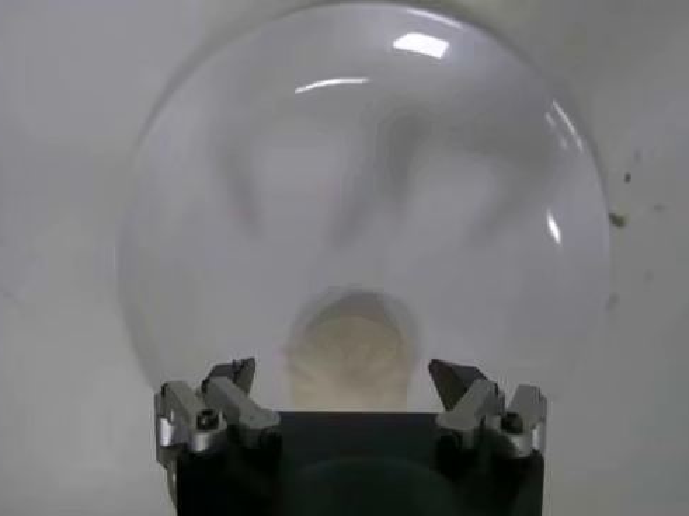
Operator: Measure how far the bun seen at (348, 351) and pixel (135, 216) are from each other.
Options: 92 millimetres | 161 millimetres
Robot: 161 millimetres
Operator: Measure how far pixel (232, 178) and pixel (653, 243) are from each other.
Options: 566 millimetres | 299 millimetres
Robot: 299 millimetres
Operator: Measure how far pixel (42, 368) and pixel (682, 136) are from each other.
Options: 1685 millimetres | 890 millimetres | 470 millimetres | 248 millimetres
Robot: 470 millimetres
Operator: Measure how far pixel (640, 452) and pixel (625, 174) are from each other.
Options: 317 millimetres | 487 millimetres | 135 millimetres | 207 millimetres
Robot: 207 millimetres
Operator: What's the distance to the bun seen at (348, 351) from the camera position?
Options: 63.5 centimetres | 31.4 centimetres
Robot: 31.4 centimetres
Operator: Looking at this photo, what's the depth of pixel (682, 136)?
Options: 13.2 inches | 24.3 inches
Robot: 13.2 inches
